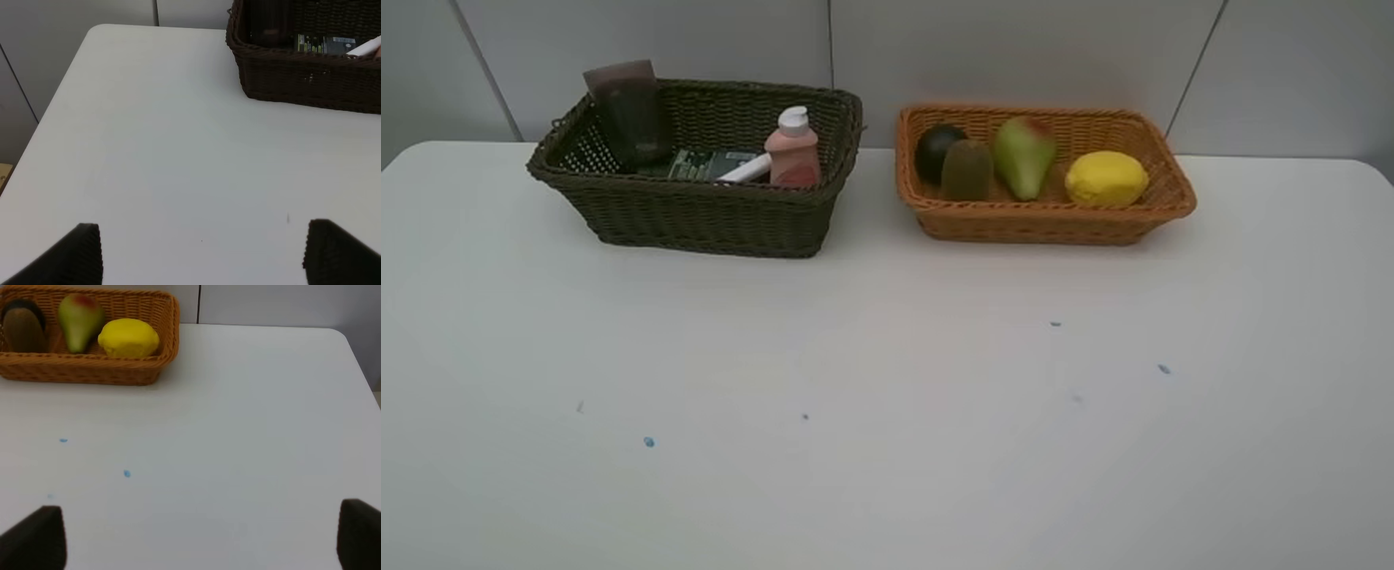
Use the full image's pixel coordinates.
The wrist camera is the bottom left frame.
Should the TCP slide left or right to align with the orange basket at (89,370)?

Going by the photo, left.

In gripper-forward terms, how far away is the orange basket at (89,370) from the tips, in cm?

Roughly 40.6 centimeters.

